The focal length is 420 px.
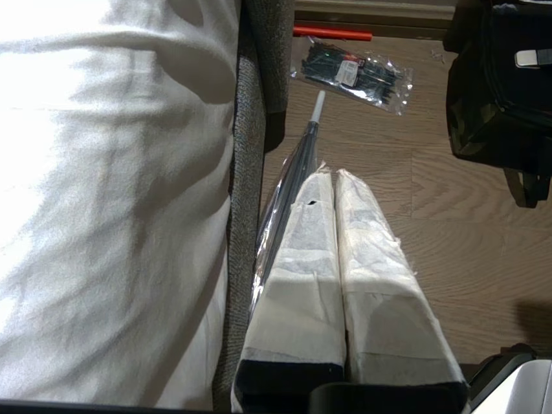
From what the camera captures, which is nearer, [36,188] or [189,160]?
[36,188]

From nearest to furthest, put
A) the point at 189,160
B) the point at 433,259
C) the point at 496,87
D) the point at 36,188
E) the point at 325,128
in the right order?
the point at 36,188 → the point at 189,160 → the point at 496,87 → the point at 433,259 → the point at 325,128

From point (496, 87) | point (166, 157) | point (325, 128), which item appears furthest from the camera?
point (325, 128)

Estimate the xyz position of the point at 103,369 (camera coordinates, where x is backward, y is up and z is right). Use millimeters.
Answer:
(-181, -69, -73)

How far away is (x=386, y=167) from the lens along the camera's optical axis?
752mm

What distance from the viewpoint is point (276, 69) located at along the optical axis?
53.2 cm

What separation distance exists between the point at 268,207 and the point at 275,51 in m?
0.303

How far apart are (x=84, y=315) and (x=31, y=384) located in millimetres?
29

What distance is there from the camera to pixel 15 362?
15.3 centimetres

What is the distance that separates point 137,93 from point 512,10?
68.9cm

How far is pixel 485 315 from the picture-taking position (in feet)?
2.214

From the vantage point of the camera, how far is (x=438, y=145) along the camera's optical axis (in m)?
0.758

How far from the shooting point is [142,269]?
210mm

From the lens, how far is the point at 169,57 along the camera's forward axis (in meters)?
0.224

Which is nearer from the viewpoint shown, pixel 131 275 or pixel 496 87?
pixel 131 275

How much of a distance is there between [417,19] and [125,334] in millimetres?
786

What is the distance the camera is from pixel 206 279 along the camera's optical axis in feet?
1.002

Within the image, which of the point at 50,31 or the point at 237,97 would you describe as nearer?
the point at 50,31

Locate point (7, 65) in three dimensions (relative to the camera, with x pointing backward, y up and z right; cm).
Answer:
(-17.1, 5.7, -10.7)

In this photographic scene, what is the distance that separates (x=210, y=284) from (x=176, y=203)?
0.091 meters

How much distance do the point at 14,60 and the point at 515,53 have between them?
2.260 feet

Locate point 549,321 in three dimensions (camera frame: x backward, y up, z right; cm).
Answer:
(-66.7, -18.7, 44.4)

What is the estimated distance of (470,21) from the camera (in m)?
0.744
